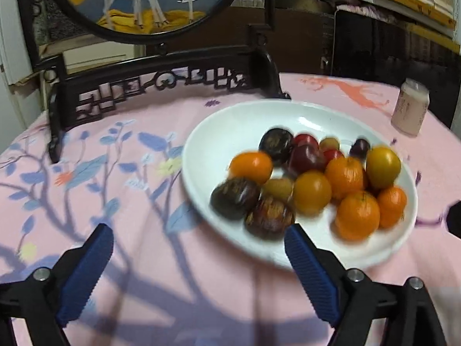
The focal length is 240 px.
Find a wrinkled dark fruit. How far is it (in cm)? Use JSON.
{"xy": [233, 198], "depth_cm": 18.1}
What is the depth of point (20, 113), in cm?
105.1
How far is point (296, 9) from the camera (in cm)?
90.5
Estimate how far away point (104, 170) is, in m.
0.272
